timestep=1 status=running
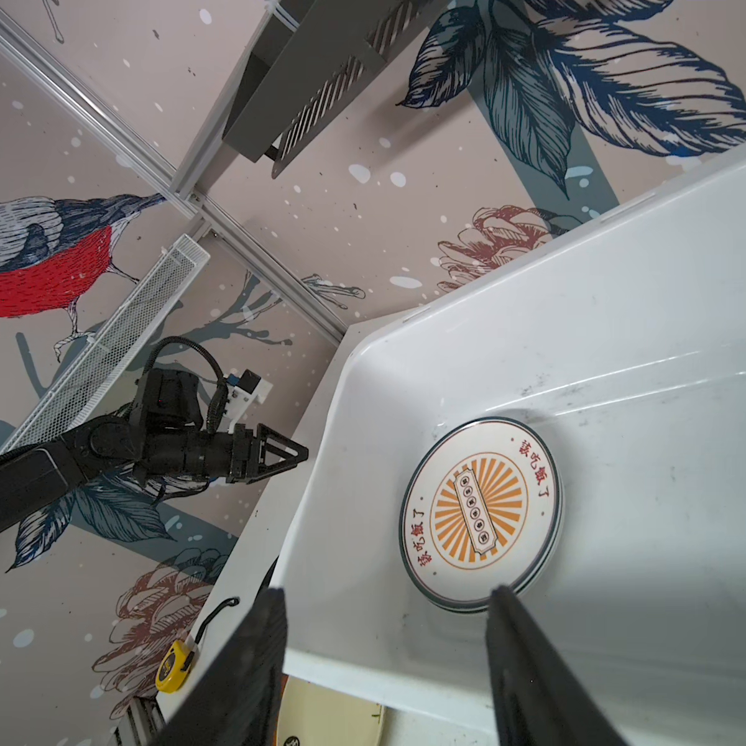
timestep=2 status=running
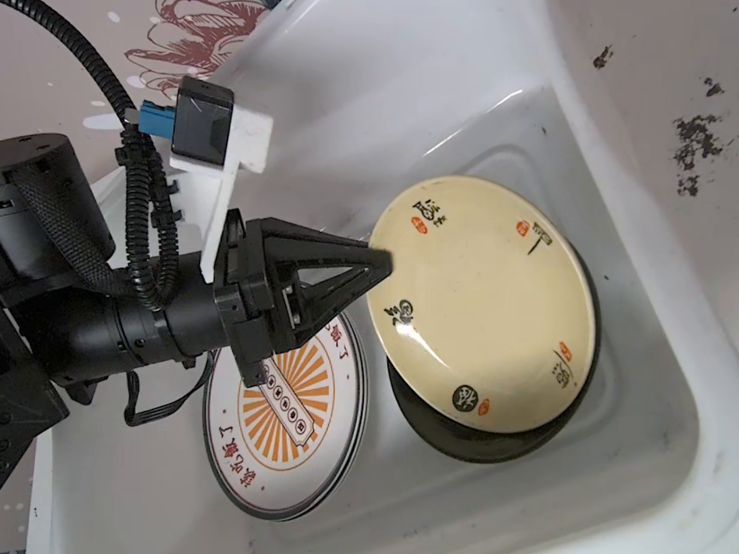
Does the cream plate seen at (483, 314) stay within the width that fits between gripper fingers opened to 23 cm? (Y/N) Y
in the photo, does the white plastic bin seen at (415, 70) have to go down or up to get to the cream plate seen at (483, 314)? down
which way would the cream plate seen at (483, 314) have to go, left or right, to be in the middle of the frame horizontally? left
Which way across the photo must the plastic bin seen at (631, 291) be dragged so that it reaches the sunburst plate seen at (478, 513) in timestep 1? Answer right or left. left
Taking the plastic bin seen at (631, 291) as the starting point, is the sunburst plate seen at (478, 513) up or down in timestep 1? down
